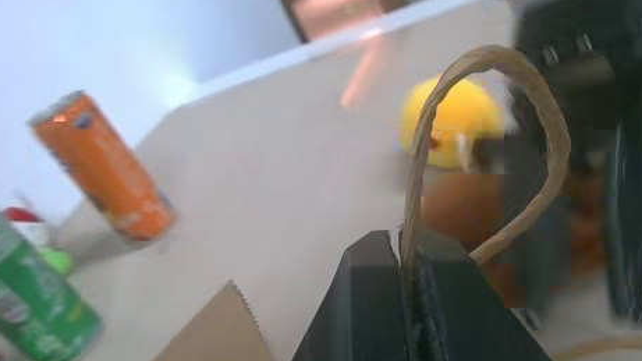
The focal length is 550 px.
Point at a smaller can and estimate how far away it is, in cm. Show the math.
Location: (74, 128)
Edges: (54, 103), (156, 238)
Apparent size = √((156 - 54)² + (238 - 103)²) = 169 px
Actual size ≈ 14.0 cm
Distance = focal length × actual size / apparent size = 550 × 14.0 / 169 = 45.6 cm
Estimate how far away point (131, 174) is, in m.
0.48
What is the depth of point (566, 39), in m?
0.17
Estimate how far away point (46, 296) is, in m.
0.38
